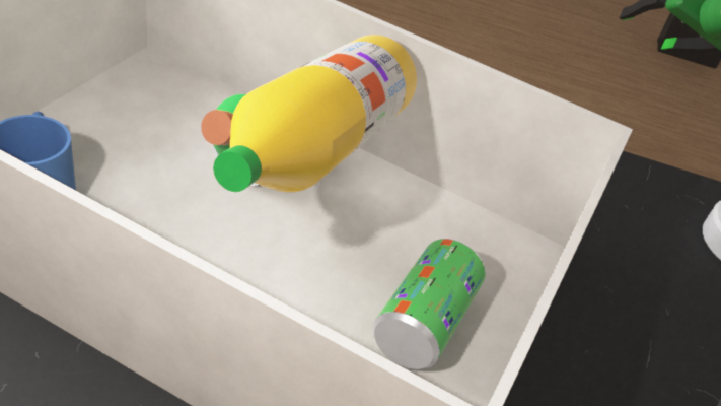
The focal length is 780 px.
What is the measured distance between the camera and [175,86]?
968 millimetres

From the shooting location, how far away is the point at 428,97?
85.3 cm

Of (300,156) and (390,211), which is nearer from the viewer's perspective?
(300,156)

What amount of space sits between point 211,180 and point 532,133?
1.143 feet

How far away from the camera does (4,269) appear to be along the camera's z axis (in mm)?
678

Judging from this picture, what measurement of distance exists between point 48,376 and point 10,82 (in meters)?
0.343

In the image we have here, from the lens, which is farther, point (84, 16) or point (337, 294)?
point (84, 16)

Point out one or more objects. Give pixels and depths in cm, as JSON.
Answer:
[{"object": "can", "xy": [429, 303], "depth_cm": 68.7}, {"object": "bottle", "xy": [315, 116], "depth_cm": 59.6}]

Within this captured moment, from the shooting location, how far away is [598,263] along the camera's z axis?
2.842 ft

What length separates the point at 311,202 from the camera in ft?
2.808

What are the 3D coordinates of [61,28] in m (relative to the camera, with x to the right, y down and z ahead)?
(-0.326, -0.190, 0.866)

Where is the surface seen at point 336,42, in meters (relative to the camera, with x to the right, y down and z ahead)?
(-0.027, -0.179, 0.872)

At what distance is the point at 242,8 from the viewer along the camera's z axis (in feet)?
2.986

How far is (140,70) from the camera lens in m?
0.980

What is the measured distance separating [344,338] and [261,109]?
18.7 centimetres

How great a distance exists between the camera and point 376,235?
0.834 m

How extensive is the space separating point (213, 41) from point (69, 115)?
190mm
